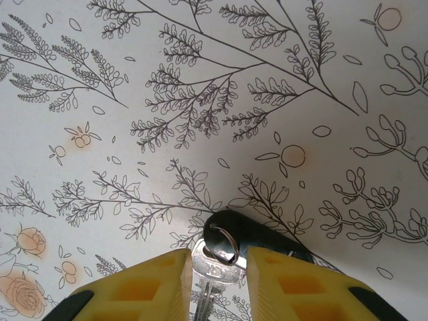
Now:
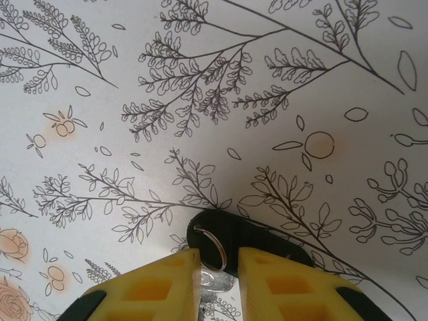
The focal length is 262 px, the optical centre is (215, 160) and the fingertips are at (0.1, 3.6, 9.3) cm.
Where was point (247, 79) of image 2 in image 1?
[234, 102]
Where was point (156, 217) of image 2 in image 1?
[158, 216]
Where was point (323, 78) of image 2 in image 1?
[294, 102]
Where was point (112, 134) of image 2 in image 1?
[122, 146]
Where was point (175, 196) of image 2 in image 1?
[174, 198]
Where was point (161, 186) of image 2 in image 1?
[163, 190]
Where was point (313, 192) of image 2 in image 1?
[289, 196]
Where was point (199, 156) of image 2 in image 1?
[195, 164]
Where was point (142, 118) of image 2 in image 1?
[147, 133]
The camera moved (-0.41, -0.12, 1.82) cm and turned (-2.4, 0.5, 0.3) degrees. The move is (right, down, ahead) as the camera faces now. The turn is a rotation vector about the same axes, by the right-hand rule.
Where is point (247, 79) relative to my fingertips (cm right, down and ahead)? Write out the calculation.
In image 1: (234, 102)
Lens distortion: small, but there's too little parallax to triangulate reliably
Estimated depth: about 8.3 cm
Right of the camera = (x - centre x) * depth / focal length = (247 - 215) * 8.3 / 262 = 1.0 cm
Down from the camera = (y - centre y) * depth / focal length = (79 - 160) * 8.3 / 262 = -2.6 cm
From the fingertips = (right, down, depth) - fingertips = (1.0, -2.6, 8.3) - (0.1, 3.6, 9.3) = (0.9, -6.2, -1.0) cm
Between the fingers? no
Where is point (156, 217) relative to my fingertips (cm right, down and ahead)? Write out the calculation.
In image 1: (158, 216)
Lens distortion: small, but there's too little parallax to triangulate reliably
Estimated depth: about 10.3 cm
Right of the camera = (x - centre x) * depth / focal length = (156 - 215) * 10.3 / 262 = -2.3 cm
Down from the camera = (y - centre y) * depth / focal length = (217 - 160) * 10.3 / 262 = 2.2 cm
From the fingertips = (right, down, depth) - fingertips = (-2.3, 2.2, 10.3) - (0.1, 3.6, 9.3) = (-2.4, -1.4, 1.0) cm
Between the fingers? maybe
